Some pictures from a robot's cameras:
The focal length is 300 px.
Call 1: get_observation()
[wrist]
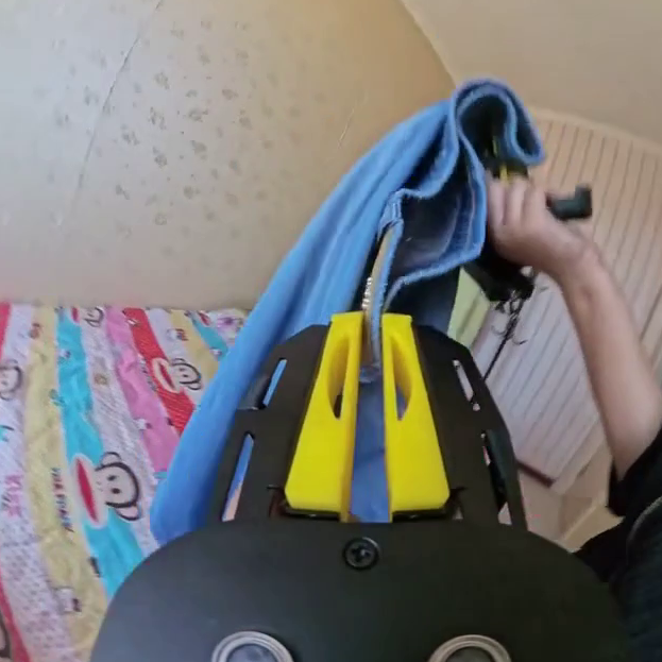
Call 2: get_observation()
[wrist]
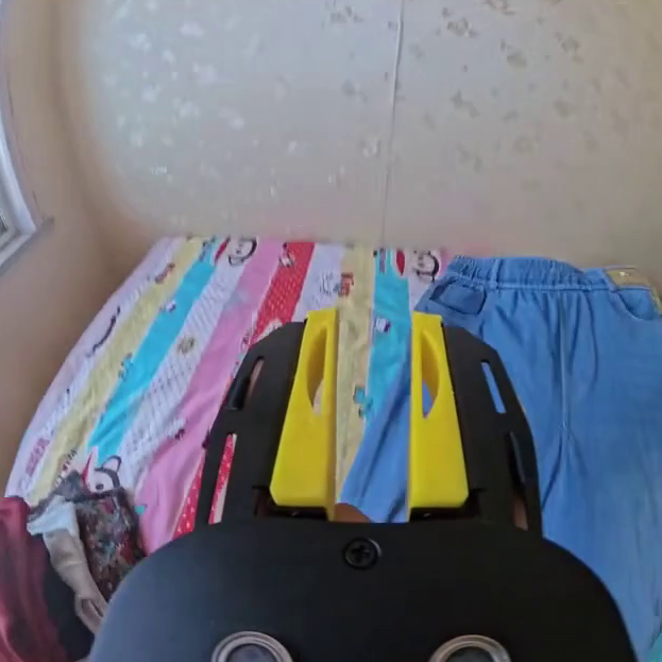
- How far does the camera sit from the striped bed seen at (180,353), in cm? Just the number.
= 79
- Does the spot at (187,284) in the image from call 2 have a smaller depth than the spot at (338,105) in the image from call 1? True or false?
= true
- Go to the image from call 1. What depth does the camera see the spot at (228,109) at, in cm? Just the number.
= 122
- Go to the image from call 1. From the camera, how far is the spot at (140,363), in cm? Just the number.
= 105
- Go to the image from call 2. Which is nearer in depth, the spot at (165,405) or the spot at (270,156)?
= spot at (165,405)
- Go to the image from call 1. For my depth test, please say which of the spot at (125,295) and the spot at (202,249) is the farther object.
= spot at (202,249)
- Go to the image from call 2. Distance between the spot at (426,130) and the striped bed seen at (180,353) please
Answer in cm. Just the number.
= 96
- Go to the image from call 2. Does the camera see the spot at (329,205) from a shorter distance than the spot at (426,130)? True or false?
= false
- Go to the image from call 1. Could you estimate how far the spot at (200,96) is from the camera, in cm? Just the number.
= 109
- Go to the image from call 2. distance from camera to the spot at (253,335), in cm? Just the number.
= 81
